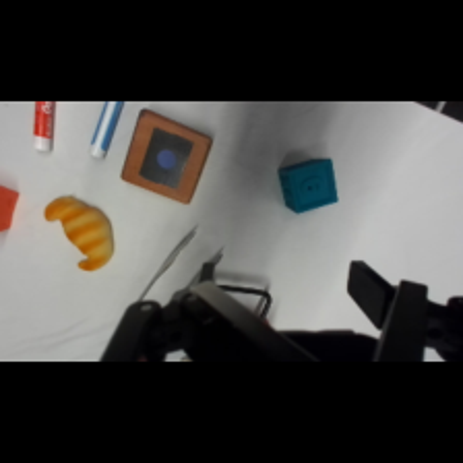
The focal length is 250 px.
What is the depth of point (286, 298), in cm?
41.6
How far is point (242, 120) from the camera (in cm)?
33.6
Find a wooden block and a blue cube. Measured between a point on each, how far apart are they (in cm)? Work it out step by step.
Wooden block: pixel (168, 158), depth ~ 30.7 cm
Blue cube: pixel (309, 184), depth ~ 31.6 cm
Offset in the image plane ~ 17.8 cm
Depth offset = 31.6 - 30.7 = 0.9 cm
Total distance = sqrt(offset in the image plane**2 + depth offset**2) = sqrt(17.8**2 + 0.9**2) = 17.8 cm
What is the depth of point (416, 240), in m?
0.406
